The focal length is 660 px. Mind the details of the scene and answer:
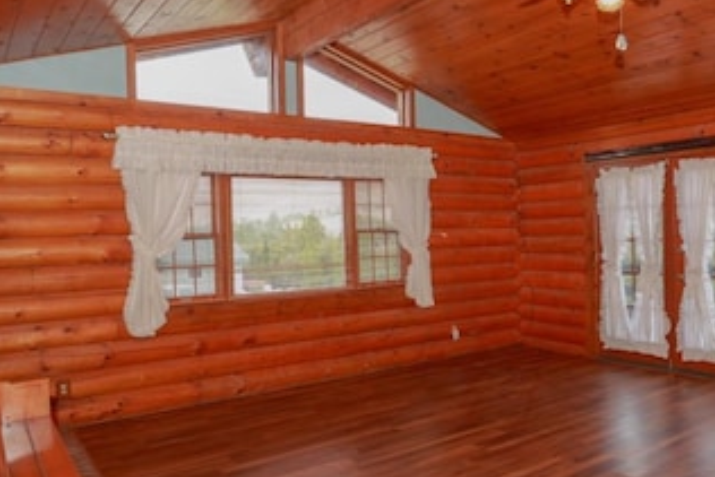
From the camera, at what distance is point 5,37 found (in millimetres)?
4924

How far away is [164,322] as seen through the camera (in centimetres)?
603

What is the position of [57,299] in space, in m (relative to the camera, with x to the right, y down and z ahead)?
(-2.32, 0.49, 5.71)

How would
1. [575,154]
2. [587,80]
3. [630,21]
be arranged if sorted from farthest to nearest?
[575,154] → [587,80] → [630,21]

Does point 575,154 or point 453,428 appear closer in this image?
point 453,428

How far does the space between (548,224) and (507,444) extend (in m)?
3.94

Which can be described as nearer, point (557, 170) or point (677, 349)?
point (677, 349)

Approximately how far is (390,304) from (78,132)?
3.34m

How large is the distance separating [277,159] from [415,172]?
5.26ft

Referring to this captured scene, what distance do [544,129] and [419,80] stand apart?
1.63 m

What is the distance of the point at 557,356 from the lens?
7432 millimetres

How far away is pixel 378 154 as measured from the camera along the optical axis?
7042 millimetres

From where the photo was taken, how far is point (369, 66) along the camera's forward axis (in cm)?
723

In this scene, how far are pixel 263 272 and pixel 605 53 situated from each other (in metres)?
3.76

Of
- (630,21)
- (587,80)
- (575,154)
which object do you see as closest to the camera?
(630,21)

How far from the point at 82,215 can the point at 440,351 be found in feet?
12.6

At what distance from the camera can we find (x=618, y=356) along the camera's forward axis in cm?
694

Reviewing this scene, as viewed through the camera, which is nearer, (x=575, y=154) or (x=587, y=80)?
(x=587, y=80)

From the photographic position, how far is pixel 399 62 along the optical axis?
692cm

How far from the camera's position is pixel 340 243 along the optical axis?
704 centimetres

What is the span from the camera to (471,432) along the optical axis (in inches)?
188

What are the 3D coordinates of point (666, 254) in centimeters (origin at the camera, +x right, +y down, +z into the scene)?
(324, 17, 644)

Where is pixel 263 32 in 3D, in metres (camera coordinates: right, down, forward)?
(-0.85, -1.98, 6.60)
